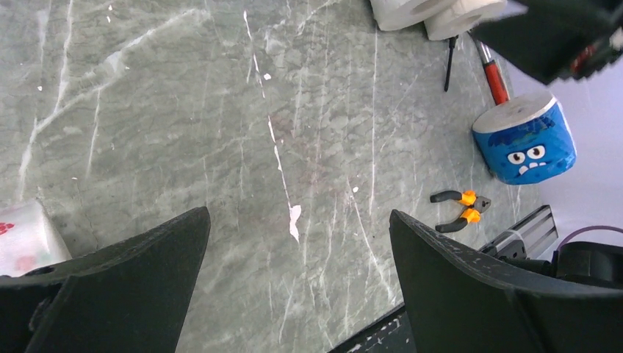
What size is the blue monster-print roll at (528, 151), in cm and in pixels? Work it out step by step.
Actual size ≈ 13.1 cm
Edges: (508, 101), (541, 181)
Size in the image = √((541 − 508)² + (181 − 101)²) = 87 px
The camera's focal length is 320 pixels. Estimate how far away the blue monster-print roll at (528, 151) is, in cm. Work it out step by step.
Depth = focal length × actual size / size in the image = 320 × 13.1 / 87 = 48.2 cm
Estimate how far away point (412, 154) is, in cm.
40.5
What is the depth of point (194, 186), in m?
0.24
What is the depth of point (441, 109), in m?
0.47
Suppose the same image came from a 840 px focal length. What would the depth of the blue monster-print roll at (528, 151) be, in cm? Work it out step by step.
Depth = focal length × actual size / size in the image = 840 × 13.1 / 87 = 126.5 cm
